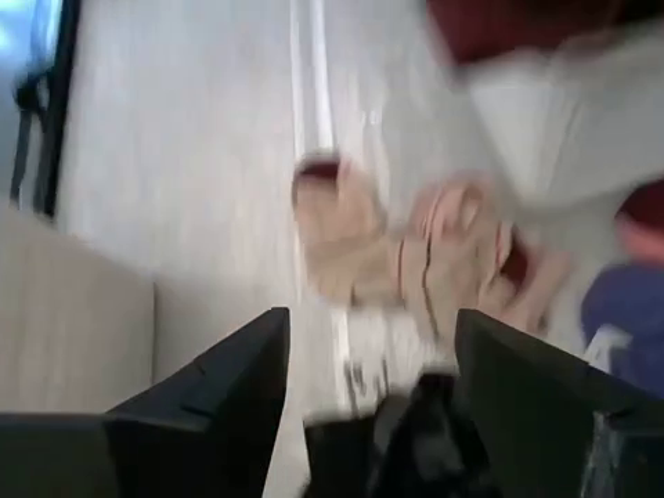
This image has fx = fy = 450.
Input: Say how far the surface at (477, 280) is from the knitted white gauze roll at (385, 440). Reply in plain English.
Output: I'd need a view that shows the knitted white gauze roll, and this one doesn't.
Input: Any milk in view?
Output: no
